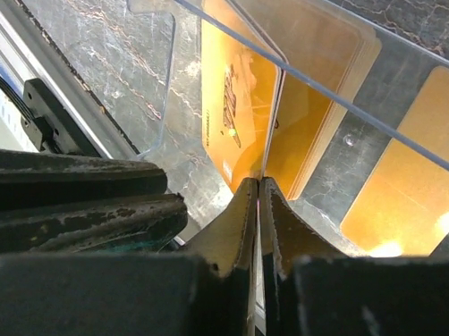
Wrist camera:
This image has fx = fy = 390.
Are my finger tips less than 0.49 inches off from the orange credit card at (229, 130)?
a. No b. Yes
a. No
